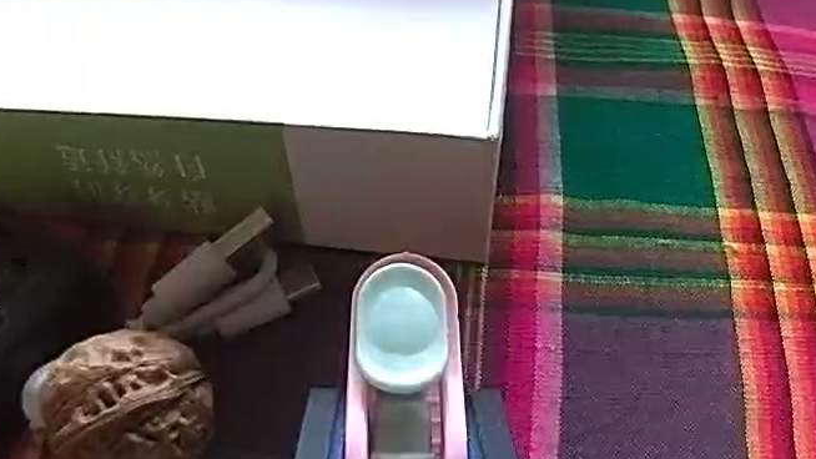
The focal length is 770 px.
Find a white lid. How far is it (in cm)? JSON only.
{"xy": [397, 327], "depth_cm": 11.8}
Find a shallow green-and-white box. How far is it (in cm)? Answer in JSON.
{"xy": [182, 28], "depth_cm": 21.2}
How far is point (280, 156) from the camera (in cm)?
13.7
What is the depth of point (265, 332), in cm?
14.9
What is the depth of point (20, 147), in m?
0.147
